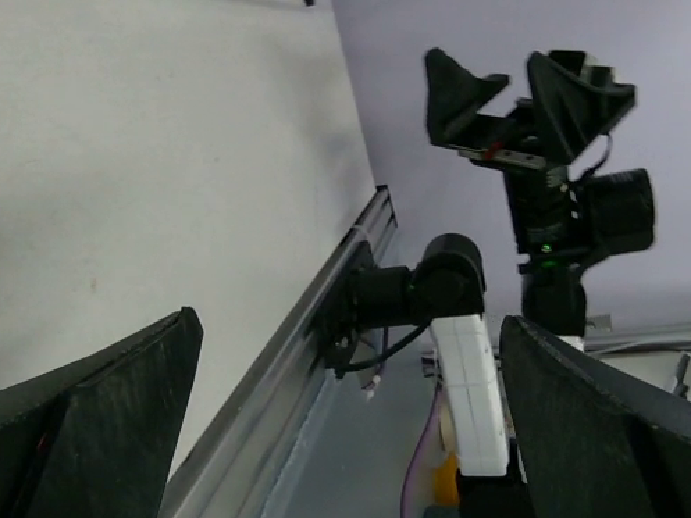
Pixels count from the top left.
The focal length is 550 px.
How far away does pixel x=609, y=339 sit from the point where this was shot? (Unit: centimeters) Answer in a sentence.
The distance from the camera to pixel x=609, y=339 is 81.3 centimetres.
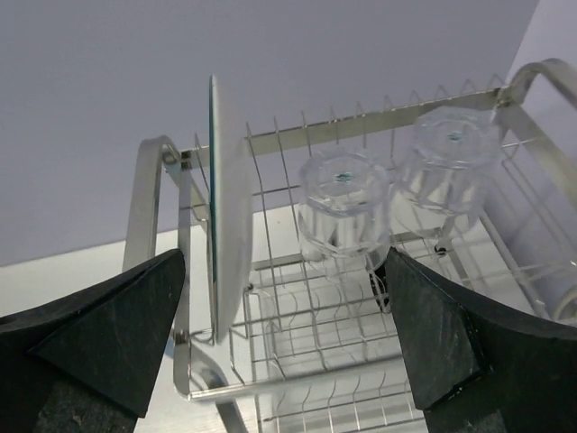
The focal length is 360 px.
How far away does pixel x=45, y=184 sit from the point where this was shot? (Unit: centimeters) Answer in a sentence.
The distance from the camera to pixel x=45, y=184 is 62.5 centimetres.
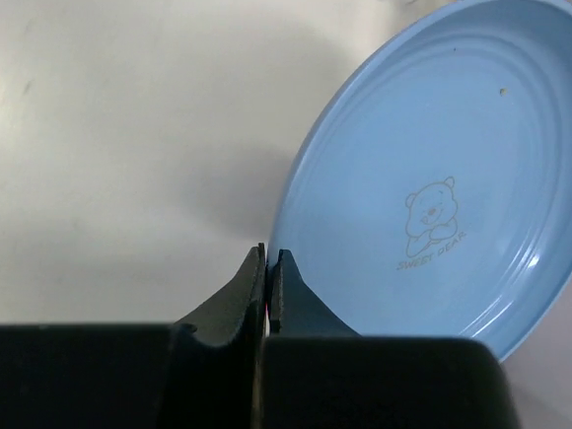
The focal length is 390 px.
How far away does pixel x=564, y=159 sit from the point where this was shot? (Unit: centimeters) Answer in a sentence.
The distance from the camera to pixel x=564, y=159 is 19.8 centimetres.
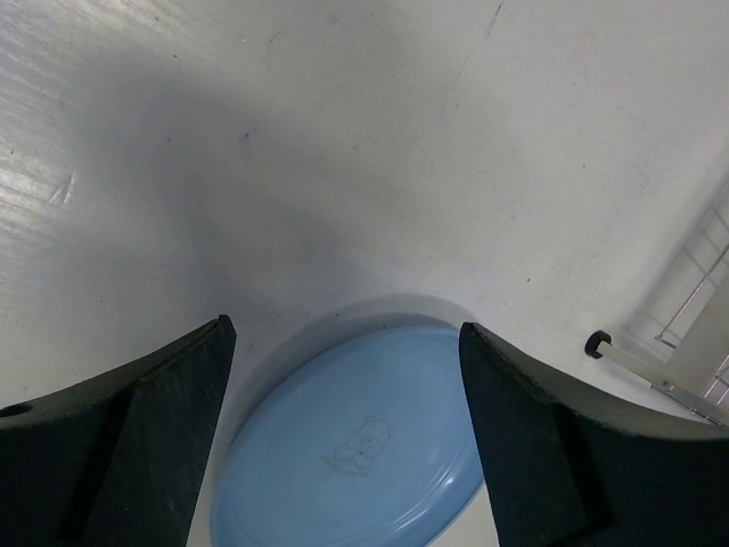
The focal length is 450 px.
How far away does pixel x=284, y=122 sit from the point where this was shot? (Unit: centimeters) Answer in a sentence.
The distance from the camera to pixel x=284, y=122 is 19.0 centimetres.
